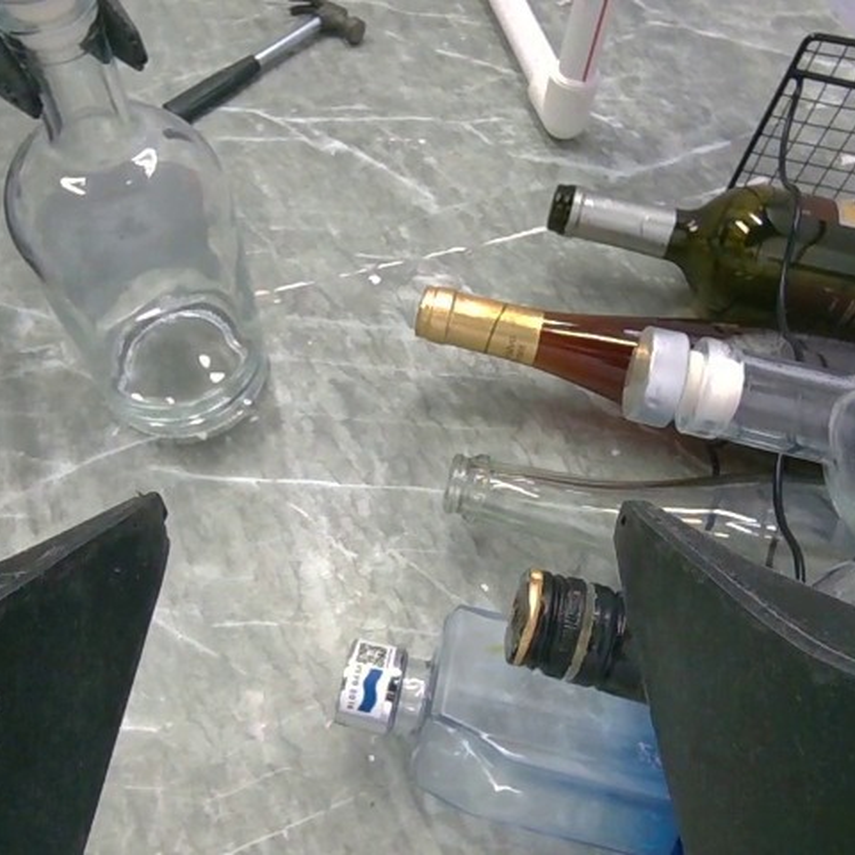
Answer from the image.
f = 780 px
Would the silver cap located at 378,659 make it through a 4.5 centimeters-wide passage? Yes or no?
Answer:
yes
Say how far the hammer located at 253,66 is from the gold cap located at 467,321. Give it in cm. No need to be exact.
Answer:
30 centimeters
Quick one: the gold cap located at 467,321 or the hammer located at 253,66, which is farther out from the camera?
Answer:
the hammer
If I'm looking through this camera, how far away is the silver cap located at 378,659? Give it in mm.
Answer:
297 millimeters
